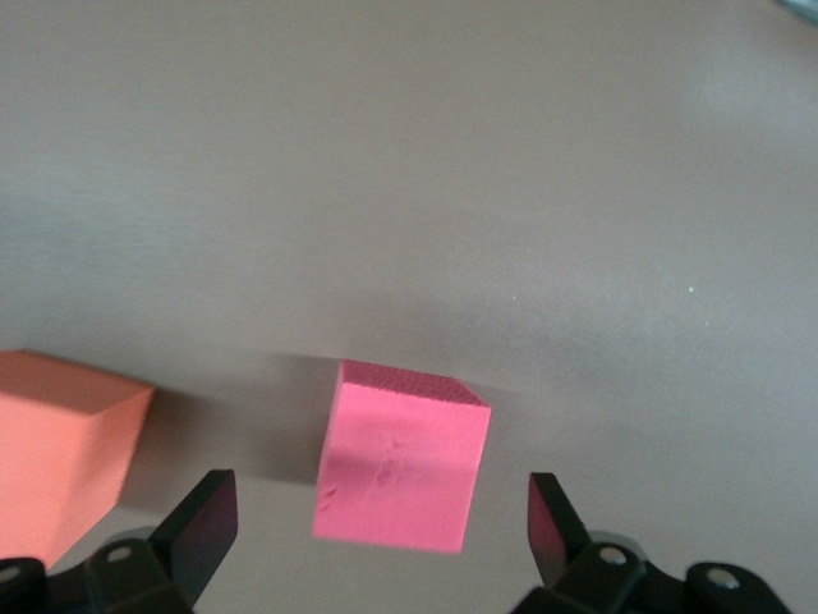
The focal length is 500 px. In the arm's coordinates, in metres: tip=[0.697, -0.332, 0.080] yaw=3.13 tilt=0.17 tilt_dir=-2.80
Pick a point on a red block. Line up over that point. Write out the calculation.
Red block: pixel (403, 456)
Spot straight below the gripper: (375, 473)
Error right in the picture ~ 0.011 m
Error up in the picture ~ 0.006 m
Picture right, in the arm's axes = (cos(yaw), sin(yaw)) = (cos(3.13), sin(3.13)) = (-1.000, 0.012)
Picture up, in the arm's axes = (-sin(yaw), cos(yaw)) = (-0.012, -1.000)
Move = error right * picture right + error up * picture up = 0.011 * (-1.000, 0.012) + 0.006 * (-0.012, -1.000) = (-0.011, -0.006) m
Target = tip + move = (0.697, -0.332) + (-0.011, -0.006) = (0.686, -0.338) m
Distance to move = sqrt((-0.011)**2 + (-0.006)**2) = 0.013 m
Lined up already (within 0.02 m)? 0.013 < 0.02, so yes
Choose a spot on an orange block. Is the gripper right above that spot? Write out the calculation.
Orange block: pixel (58, 441)
Spot straight below the gripper: (375, 473)
Error right in the picture ~ -0.111 m
Error up in the picture ~ 0.019 m
Picture right, in the arm's axes = (cos(yaw), sin(yaw)) = (cos(3.13), sin(3.13)) = (-1.000, 0.012)
Picture up, in the arm's axes = (-sin(yaw), cos(yaw)) = (-0.012, -1.000)
Move = error right * picture right + error up * picture up = -0.111 * (-1.000, 0.012) + 0.019 * (-0.012, -1.000) = (0.111, -0.020) m
Target = tip + move = (0.697, -0.332) + (0.111, -0.020) = (0.808, -0.352) m
Distance to move = sqrt(0.111**2 + (-0.020)**2) = 0.113 m
Lined up (within 0.02 m)? 0.113 >= 0.02, so no
